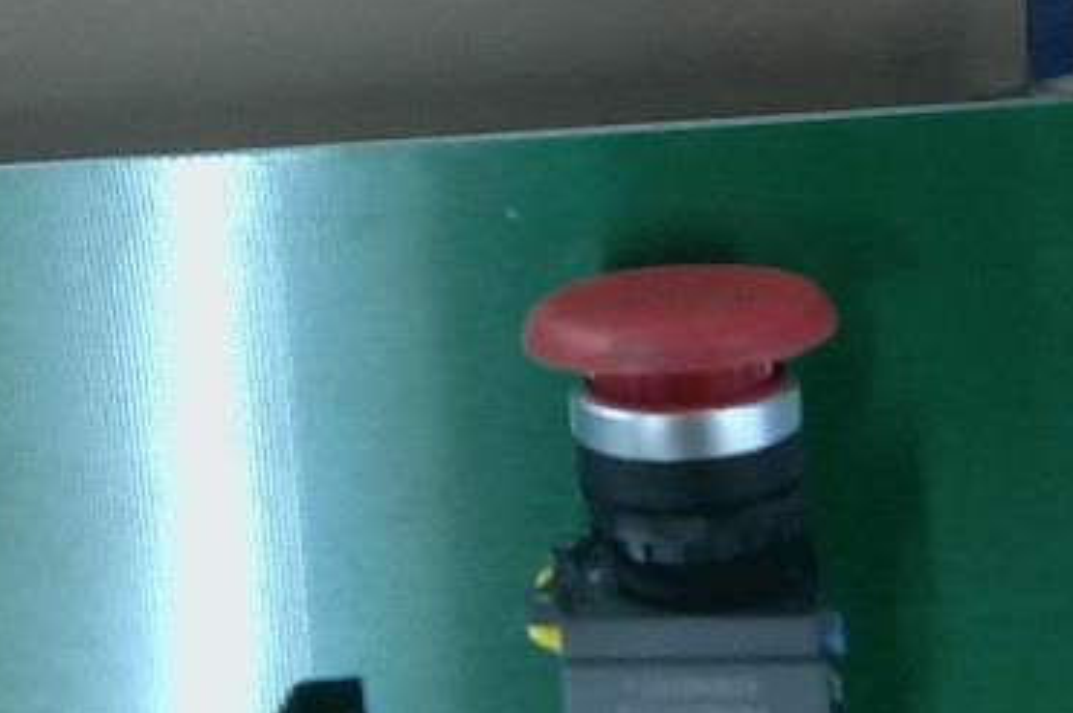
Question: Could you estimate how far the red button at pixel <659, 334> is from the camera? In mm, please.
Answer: 170

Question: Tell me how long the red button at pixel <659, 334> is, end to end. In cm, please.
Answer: 4.0

